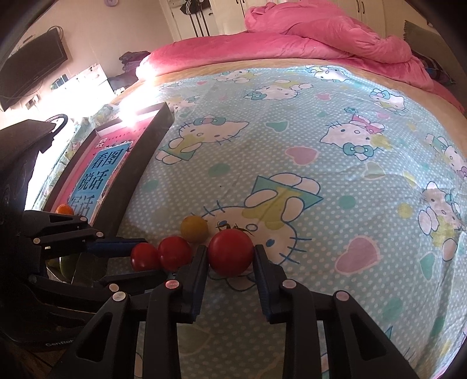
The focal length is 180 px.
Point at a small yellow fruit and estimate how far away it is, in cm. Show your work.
Pixel: (193, 228)
Opposite edges: (180, 229), (208, 229)
Span in the image = 208 − 180 = 28 px
True span ≈ 2.3 cm
Depth = focal length × true span ÷ span in the image = 180 × 2.3 ÷ 28 = 14.8 cm
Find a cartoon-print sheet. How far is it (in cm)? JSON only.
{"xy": [334, 171], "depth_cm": 15.3}
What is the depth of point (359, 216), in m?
0.122
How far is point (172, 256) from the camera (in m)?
0.126
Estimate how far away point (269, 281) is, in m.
0.079
